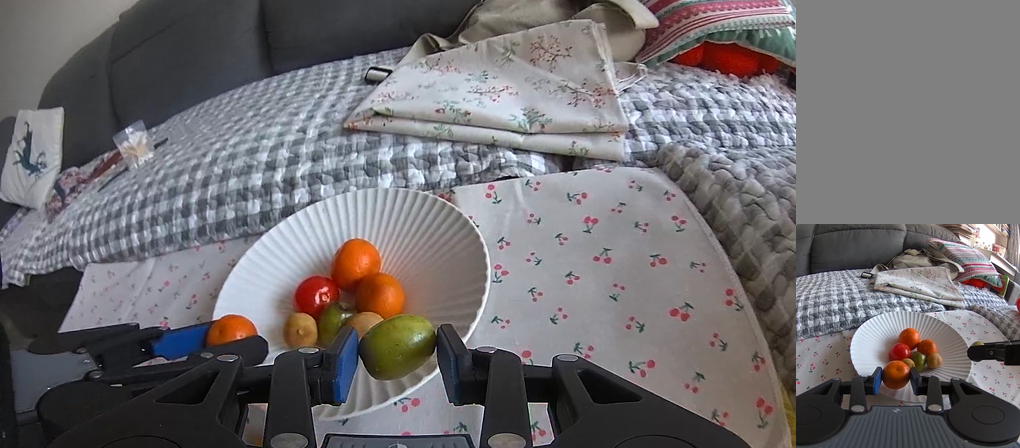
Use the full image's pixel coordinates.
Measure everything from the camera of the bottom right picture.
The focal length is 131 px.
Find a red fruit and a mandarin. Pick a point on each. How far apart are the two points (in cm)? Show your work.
Red fruit: pixel (899, 352), depth ≈ 21.6 cm
Mandarin: pixel (896, 375), depth ≈ 13.4 cm
Offset across the image ≈ 1.7 cm
Depth offset = 21.6 − 13.4 = 8.2 cm
Distance = √(offset across the image² + depth offset²) = √(1.7² + 8.2²) = 8.4 cm
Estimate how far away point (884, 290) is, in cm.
34.7
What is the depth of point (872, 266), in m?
0.654
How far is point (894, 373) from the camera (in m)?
0.135
